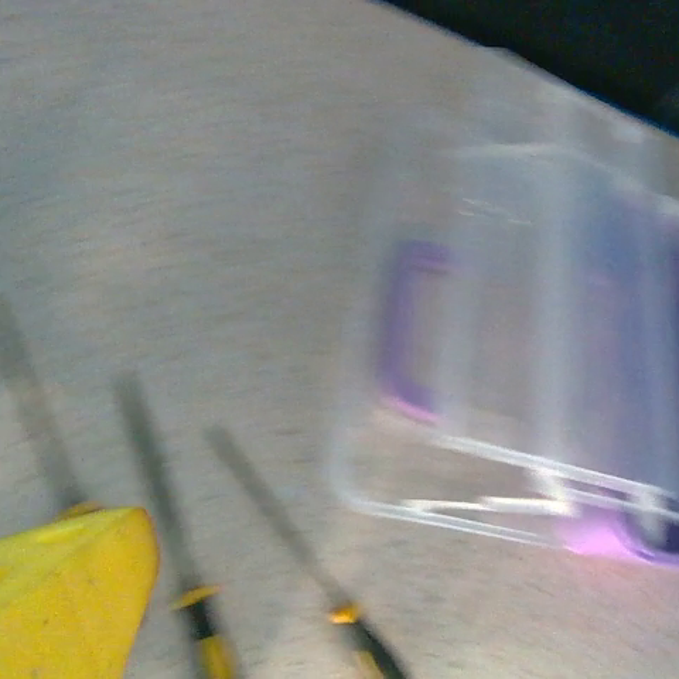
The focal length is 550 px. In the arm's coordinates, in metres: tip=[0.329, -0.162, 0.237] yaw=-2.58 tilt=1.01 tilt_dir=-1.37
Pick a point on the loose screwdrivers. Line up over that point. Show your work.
Loose screwdrivers: pixel (207, 628)
Going straight down, the gripper lands at: (205, 575)
Offset right in the image ≈ 0.003 m
Offset up in the image ≈ -0.023 m
Image right, in the arm's axes = (cos(yaw), sin(yaw)) = (cos(-2.58), sin(-2.58)) = (-0.846, -0.533)
Image up, in the arm's axes = (-sin(yaw), cos(yaw)) = (0.533, -0.846)
Move = offset right * image right + offset up * image up = 0.003 * (-0.846, -0.533) + (-0.023) * (0.533, -0.846) = (-0.015, 0.018) m
Target = tip + move = (0.329, -0.162) + (-0.015, 0.018) = (0.314, -0.144) m
Length of the move = sqrt((-0.015)^2 + 0.018^2) = 0.023 m
Already lined up (within 0.02 m)? 0.023 >= 0.02, so no
